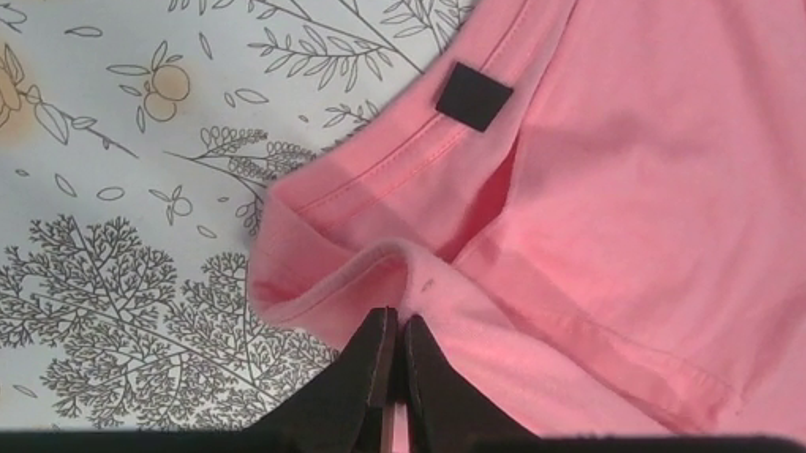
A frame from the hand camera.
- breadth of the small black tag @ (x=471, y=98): 0.019 m.
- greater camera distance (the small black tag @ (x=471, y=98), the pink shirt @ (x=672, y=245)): The pink shirt.
